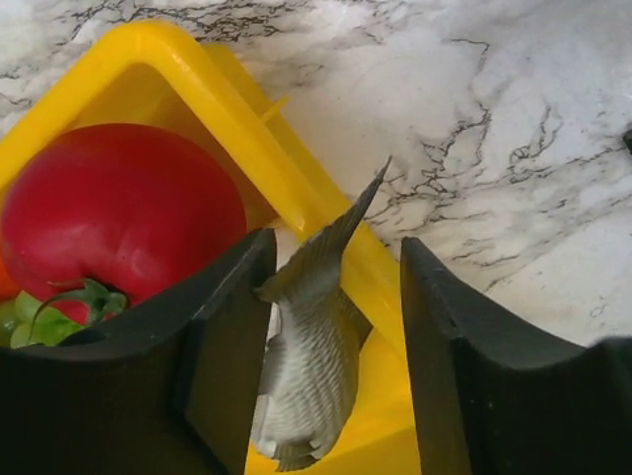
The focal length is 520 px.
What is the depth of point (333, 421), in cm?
20.5
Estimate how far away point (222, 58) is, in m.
0.21
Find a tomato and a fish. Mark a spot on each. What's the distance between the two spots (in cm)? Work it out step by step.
Tomato: pixel (126, 207), depth: about 15.9 cm
Fish: pixel (310, 365), depth: about 17.6 cm
Gap across the image: about 7.8 cm
Depth gap = 17.6 - 15.9 = 1.7 cm
Straight-line distance = sqrt(gap across the image^2 + depth gap^2) = sqrt(7.8^2 + 1.7^2) = 8.0 cm
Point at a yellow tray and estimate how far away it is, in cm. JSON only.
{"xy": [144, 74], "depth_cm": 16.5}
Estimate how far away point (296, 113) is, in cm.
22.1
